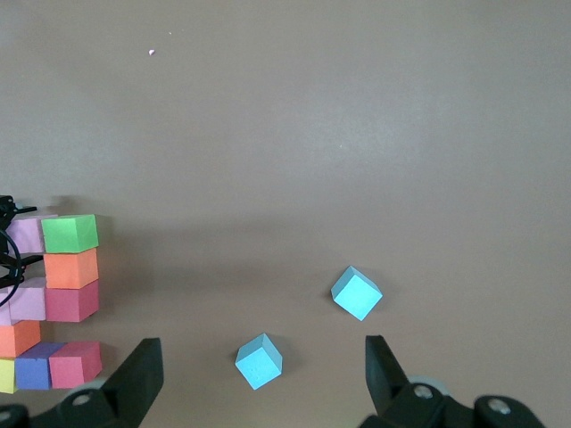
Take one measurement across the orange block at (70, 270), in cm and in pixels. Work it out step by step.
Real span ≈ 6.0 cm
Edge pixels: (69, 254), (73, 288)
Span in pixels = √((73 - 69)² + (288 - 254)²) = 34 px
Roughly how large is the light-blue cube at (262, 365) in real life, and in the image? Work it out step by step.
Real span ≈ 7.4 cm
Edge pixels: (247, 343), (271, 379)
Span in pixels = √((271 - 247)² + (379 - 343)²) = 43 px
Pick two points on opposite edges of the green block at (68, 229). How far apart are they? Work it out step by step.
Real span ≈ 6.2 cm
Edge pixels: (67, 216), (72, 252)
Span in pixels = √((72 - 67)² + (252 - 216)²) = 36 px
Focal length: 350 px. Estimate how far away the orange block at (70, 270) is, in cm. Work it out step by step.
Depth = focal length · real span / span in pixels = 350 · 6.0 / 34 = 61.8 cm
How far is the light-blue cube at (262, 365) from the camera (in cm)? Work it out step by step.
Depth = focal length · real span / span in pixels = 350 · 7.4 / 43 = 60.2 cm
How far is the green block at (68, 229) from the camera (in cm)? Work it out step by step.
Depth = focal length · real span / span in pixels = 350 · 6.2 / 36 = 60.3 cm
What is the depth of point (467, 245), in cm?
61.9
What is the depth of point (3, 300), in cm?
57.6
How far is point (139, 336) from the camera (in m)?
0.665
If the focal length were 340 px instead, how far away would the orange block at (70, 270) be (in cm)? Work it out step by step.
Depth = focal length · real span / span in pixels = 340 · 6.0 / 34 = 60.0 cm
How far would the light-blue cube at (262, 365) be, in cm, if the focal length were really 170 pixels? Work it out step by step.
Depth = focal length · real span / span in pixels = 170 · 7.4 / 43 = 29.3 cm
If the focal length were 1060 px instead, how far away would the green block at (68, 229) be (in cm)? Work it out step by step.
Depth = focal length · real span / span in pixels = 1060 · 6.2 / 36 = 182.6 cm
